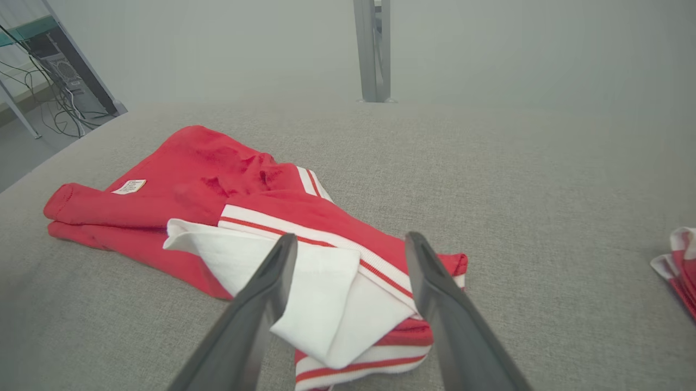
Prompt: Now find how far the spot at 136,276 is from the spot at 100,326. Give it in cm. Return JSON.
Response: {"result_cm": 4.4}

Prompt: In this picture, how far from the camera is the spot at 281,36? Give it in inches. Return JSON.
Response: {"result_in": 25.0}

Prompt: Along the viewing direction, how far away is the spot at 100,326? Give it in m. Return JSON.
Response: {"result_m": 0.205}

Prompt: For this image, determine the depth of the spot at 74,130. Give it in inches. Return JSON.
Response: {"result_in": 52.1}

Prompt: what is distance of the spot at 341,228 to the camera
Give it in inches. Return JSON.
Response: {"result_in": 6.8}

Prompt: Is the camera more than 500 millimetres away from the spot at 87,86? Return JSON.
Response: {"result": true}

